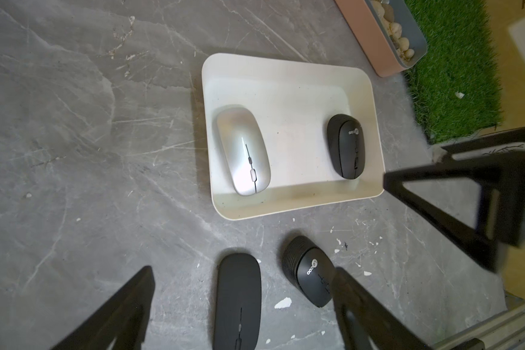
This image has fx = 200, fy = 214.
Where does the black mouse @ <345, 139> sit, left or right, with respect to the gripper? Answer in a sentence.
To reach the black mouse @ <345, 139>, the hand has to go right.
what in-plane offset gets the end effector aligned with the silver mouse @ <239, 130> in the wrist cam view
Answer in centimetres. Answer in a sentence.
The planar move that aligns the end effector with the silver mouse @ <239, 130> is 0.1 cm right and 0.8 cm up.
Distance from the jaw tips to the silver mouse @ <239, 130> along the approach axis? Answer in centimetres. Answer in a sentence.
Projected onto the approach axis, the distance from the fingertips to the silver mouse @ <239, 130> comes to 18.8 cm.
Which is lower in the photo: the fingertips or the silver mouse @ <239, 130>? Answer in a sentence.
In the photo, the fingertips appear lower than the silver mouse @ <239, 130>.
